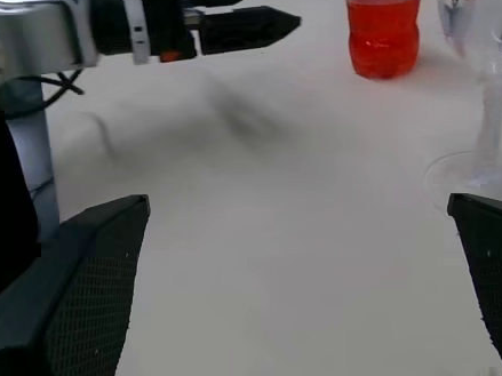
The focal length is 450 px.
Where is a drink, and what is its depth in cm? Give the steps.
Pixel: (383, 10)
Edge pixels: (350, 30), (417, 30)
Span in the image = 417 - 350 = 67 px
Actual span: about 5.5 cm
Distance from the camera = focal length * actual span / span in the image = 450 * 5.5 / 67 = 36.9 cm
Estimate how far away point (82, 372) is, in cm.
6.6
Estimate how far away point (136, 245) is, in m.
0.094
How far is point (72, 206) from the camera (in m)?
0.322
